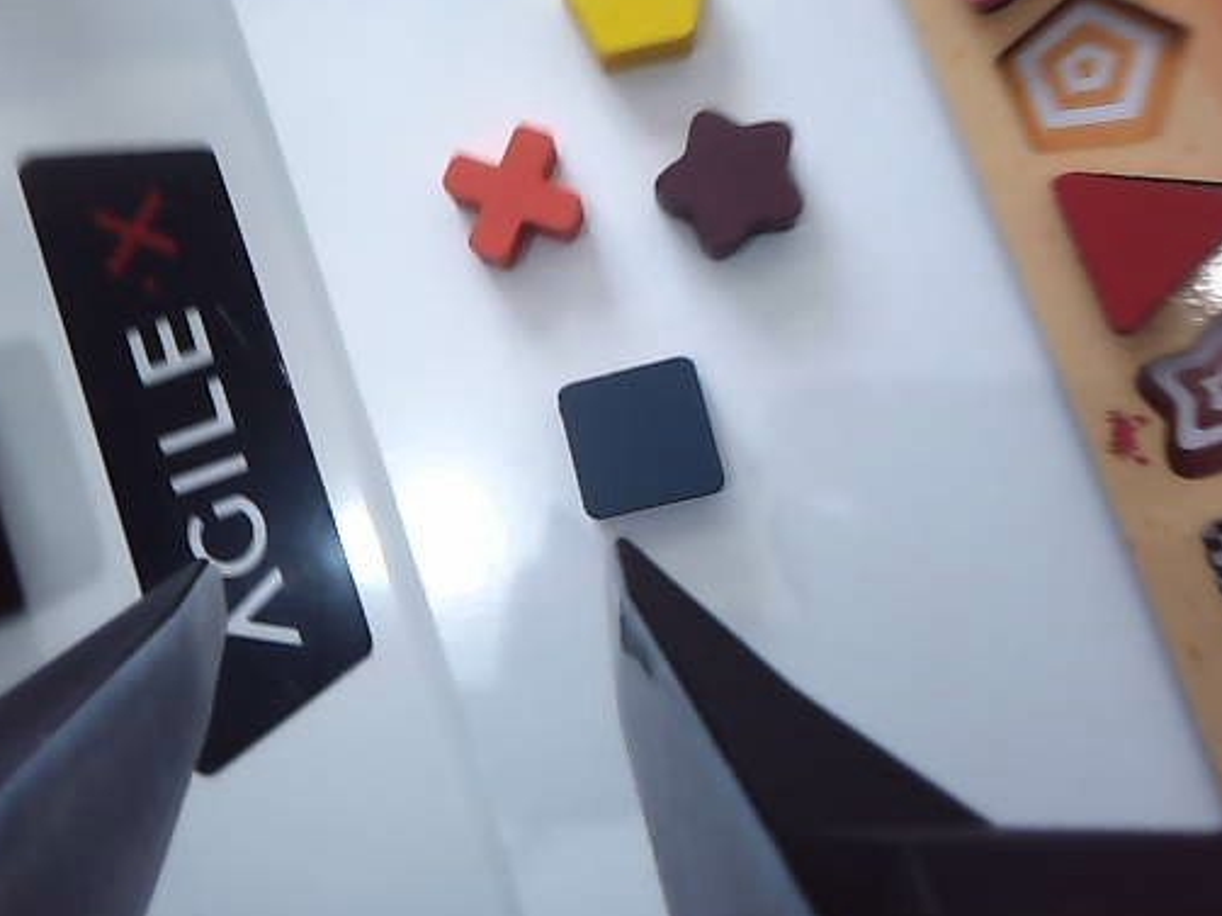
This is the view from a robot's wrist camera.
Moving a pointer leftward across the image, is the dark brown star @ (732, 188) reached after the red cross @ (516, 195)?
no

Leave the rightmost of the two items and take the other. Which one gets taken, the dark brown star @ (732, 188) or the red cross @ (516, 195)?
the red cross

